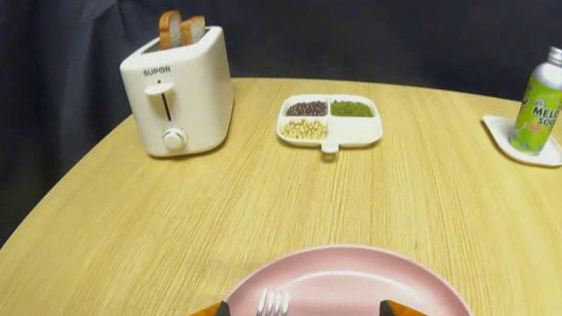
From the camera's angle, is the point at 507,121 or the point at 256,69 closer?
the point at 507,121

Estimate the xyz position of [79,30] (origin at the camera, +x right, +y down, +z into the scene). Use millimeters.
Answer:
(-562, -414, 680)

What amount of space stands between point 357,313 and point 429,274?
0.228ft

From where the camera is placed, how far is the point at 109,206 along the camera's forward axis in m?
0.35

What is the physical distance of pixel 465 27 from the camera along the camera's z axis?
567 mm

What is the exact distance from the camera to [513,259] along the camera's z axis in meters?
0.24

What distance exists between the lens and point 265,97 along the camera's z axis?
23.78 inches

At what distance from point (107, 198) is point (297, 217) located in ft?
0.82

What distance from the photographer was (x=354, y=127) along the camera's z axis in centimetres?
46.1

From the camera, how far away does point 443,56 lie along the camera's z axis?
63.6 centimetres

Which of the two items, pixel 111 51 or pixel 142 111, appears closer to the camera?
pixel 142 111

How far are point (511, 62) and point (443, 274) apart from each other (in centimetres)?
64.4

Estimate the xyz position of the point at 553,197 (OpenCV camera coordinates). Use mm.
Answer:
(364, 52, 308)

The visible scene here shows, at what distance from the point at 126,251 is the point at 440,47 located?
0.74 metres

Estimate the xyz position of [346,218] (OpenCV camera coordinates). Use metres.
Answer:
(0.068, 0.072, 0.322)

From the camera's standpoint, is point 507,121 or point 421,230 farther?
point 507,121

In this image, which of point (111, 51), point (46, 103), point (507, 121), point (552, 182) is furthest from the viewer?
point (111, 51)

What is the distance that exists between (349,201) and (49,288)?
1.187ft

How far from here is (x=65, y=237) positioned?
1.017 feet

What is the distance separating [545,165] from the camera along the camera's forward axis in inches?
14.54

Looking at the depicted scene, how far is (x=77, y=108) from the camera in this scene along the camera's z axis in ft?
2.52

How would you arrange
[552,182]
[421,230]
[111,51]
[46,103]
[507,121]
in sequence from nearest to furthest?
[421,230], [552,182], [507,121], [46,103], [111,51]

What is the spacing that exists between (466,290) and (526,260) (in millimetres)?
89
